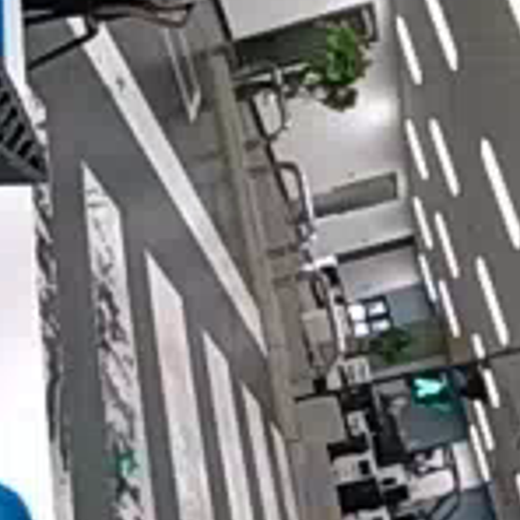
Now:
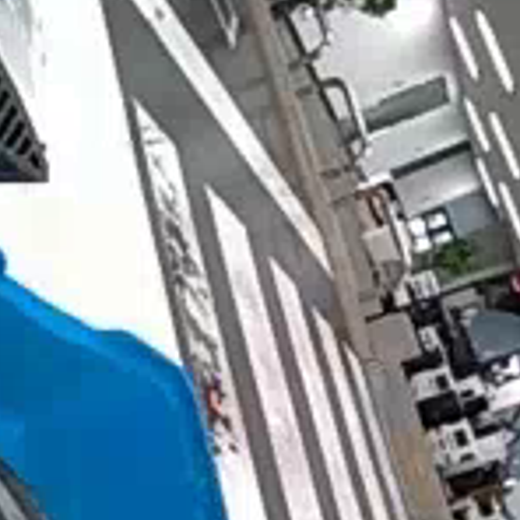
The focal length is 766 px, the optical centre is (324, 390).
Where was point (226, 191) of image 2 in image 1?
[166, 259]
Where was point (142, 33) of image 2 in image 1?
[100, 99]
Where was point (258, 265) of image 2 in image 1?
[190, 336]
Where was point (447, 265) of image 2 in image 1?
[382, 353]
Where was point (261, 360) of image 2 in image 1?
[181, 432]
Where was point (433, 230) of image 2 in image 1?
[372, 316]
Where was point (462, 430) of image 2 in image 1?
[379, 518]
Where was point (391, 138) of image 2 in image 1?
[338, 225]
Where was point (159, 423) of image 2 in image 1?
out of view
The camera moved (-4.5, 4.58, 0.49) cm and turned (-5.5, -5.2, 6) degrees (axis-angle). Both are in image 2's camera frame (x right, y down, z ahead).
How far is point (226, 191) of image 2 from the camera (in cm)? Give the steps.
Same point in image 1: (166, 259)
Lens distortion: small
With the camera's turn undone = (166, 259) rotated by (5.5, 5.2, -6) degrees = (218, 198)
Parallax in x = 218 - 226 = -8 px, too small to triangulate
Estimated depth ~ 436.2 cm
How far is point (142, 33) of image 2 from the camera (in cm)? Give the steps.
Same point in image 1: (100, 99)
Lens distortion: small
With the camera's turn undone = (100, 99) rotated by (5.5, 5.2, -6) degrees = (133, 42)
Parallax in x = 133 - 142 = -9 px, too small to triangulate
Estimated depth ~ 384.7 cm
